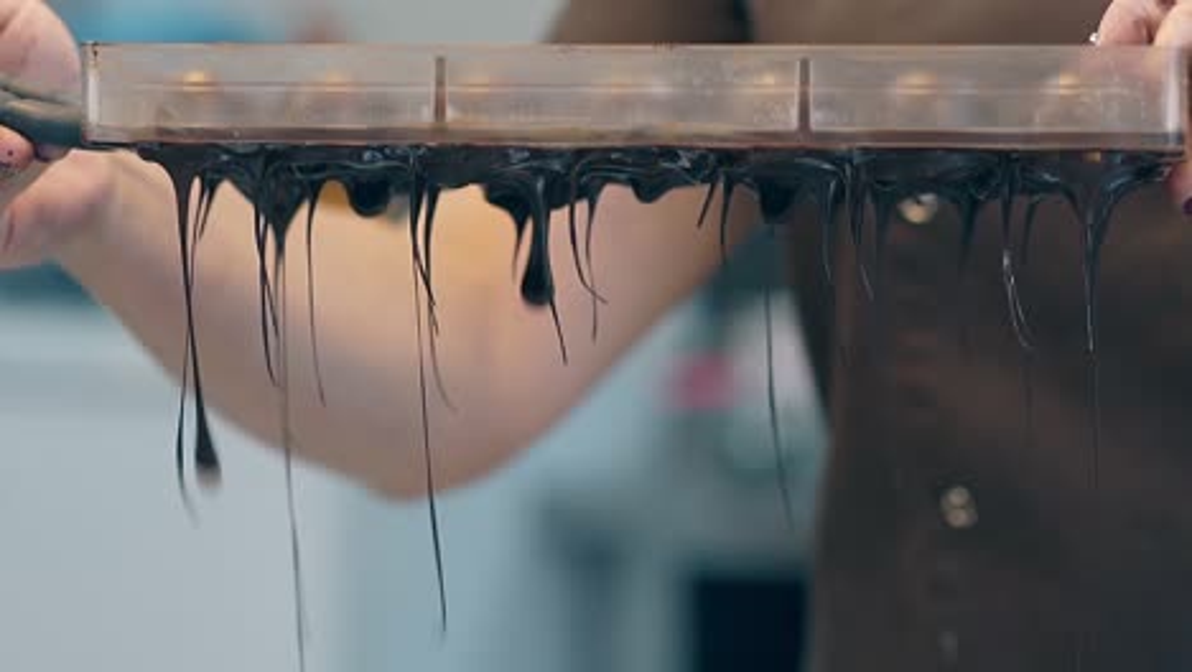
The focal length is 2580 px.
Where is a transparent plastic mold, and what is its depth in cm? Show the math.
Pixel: (643, 98)
Edges: (85, 98), (1185, 98)
Apparent size = 1185 - 85 = 1100 px
Physical size ≈ 26.6 cm
Depth = focal length * physical size / apparent size = 2580 * 26.6 / 1100 = 62.4 cm
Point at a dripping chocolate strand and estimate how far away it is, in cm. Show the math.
Pixel: (426, 441)
Edges: (411, 227), (441, 630)
Apparent size = sqrt((441 - 411)^2 + (630 - 227)^2) = 404 px
Physical size ≈ 11.5 cm
Depth = focal length * physical size / apparent size = 2580 * 11.5 / 404 = 73.4 cm
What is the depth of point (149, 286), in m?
0.830
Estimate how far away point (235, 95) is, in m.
0.630
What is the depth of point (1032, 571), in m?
0.910
